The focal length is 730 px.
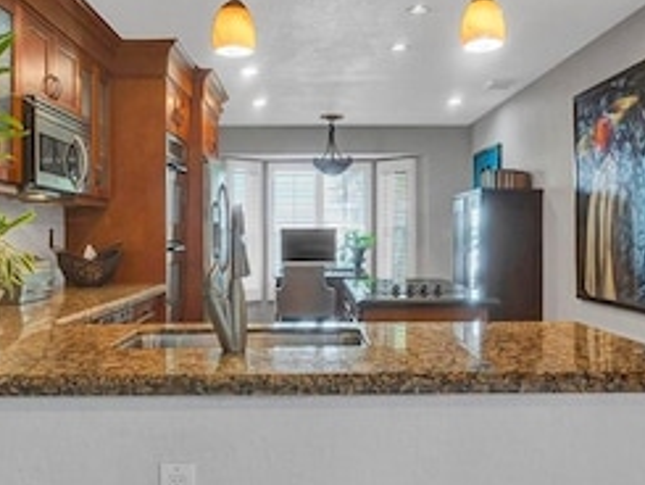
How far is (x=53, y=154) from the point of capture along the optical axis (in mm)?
3154

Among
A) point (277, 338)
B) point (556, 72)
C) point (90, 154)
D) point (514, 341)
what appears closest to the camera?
point (514, 341)

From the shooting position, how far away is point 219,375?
1636 millimetres

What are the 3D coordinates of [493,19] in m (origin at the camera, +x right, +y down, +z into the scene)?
(0.53, -0.69, 2.25)

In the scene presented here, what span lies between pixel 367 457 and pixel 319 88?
4725 millimetres

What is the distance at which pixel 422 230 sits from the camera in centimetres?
854

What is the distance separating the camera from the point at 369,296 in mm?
4621

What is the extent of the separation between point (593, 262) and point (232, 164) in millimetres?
4920

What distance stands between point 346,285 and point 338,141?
3411 millimetres

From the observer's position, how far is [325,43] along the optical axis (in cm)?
463

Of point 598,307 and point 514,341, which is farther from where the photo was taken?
point 598,307

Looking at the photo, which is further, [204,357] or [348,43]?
[348,43]

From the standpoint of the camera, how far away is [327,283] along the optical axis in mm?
6579

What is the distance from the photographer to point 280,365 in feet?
5.70

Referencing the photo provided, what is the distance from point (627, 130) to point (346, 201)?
192 inches

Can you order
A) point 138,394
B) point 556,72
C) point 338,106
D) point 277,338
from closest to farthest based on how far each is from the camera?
point 138,394
point 277,338
point 556,72
point 338,106

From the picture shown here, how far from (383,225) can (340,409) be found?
717 cm

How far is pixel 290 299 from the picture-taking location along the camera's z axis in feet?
19.8

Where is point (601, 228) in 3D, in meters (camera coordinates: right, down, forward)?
(1.77, -0.09, 4.65)

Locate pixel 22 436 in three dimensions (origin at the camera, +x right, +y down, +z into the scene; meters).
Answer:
(-0.69, 0.44, 1.67)

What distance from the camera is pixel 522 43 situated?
474cm

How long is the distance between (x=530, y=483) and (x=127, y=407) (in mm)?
941

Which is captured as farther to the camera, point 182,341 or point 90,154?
point 90,154
